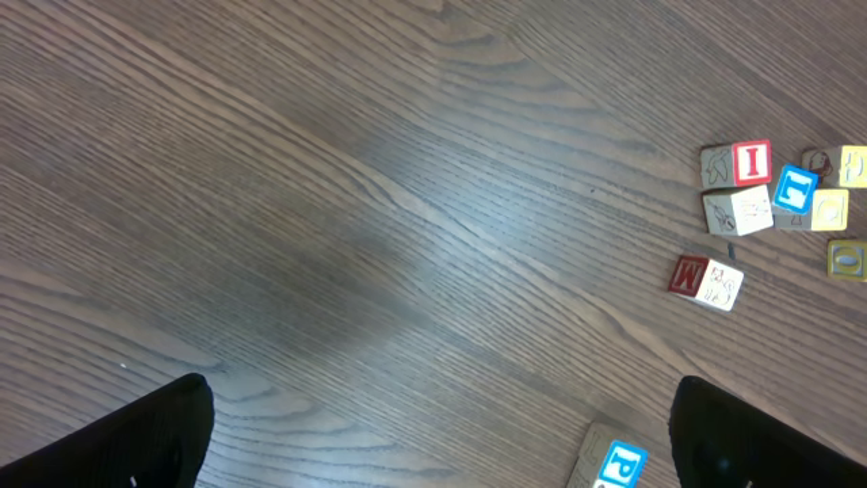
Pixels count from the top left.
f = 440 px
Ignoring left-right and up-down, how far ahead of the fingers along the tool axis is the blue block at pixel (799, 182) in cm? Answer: Around 22.9 cm
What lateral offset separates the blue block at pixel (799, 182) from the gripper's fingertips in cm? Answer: Right: 26.0 cm
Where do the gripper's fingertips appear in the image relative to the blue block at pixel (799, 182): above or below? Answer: Below
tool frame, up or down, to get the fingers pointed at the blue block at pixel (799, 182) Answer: Down
